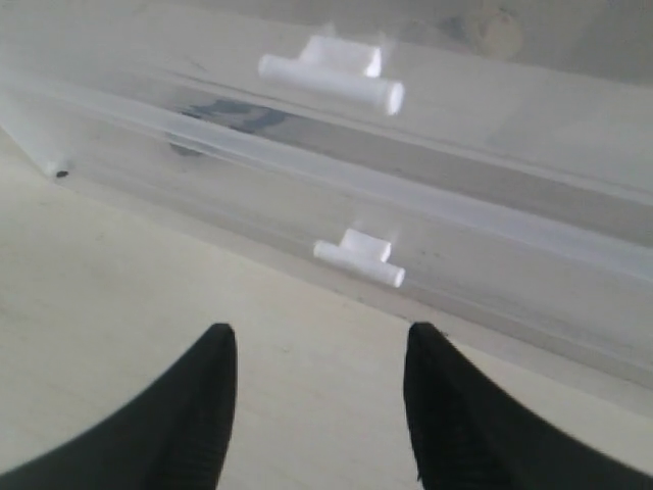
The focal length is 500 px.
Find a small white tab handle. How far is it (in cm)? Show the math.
Position in the image: (361, 254)
Opposite edges: (323, 241), (404, 269)
Span in the image = √((404 - 323)² + (269 - 241)²) = 86 px
Physical span ≈ 2.8 cm
Depth = focal length · physical span / span in the image = 500 · 2.8 / 86 = 16.3 cm
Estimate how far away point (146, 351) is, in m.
0.192
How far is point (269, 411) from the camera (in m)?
0.172
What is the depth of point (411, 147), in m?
0.122
